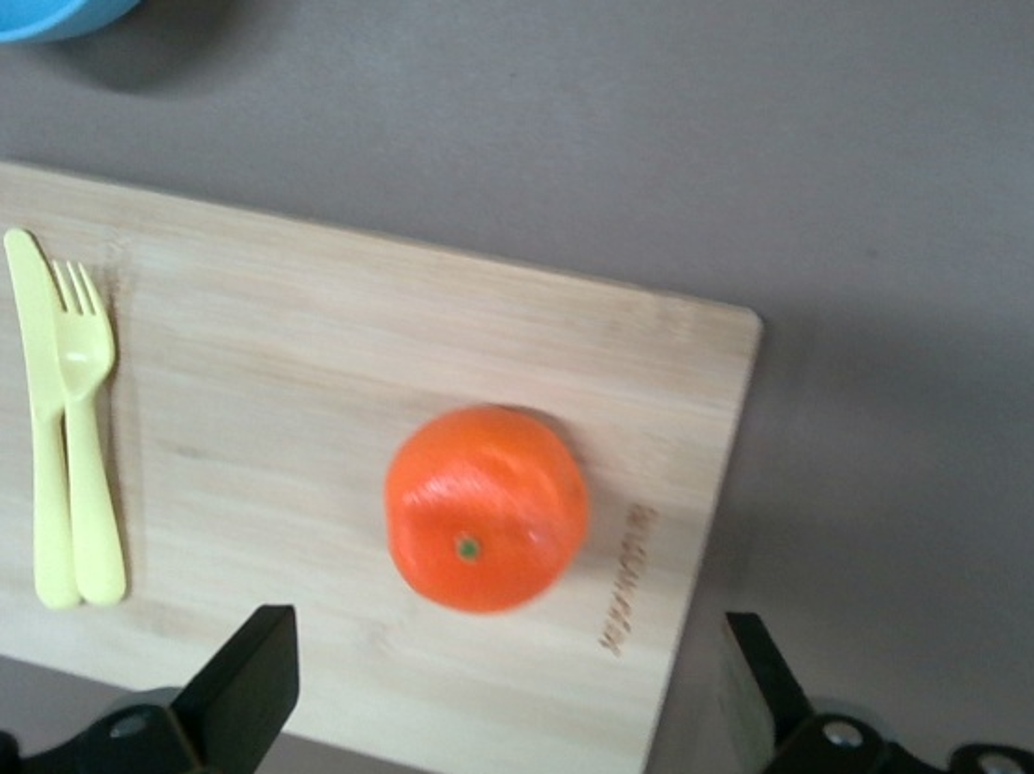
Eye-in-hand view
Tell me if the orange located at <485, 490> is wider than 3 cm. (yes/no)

Yes

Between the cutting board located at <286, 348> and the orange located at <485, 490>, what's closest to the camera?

It looks like the orange is nearer.

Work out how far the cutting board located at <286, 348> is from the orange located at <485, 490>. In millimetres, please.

The distance is about 114 mm.

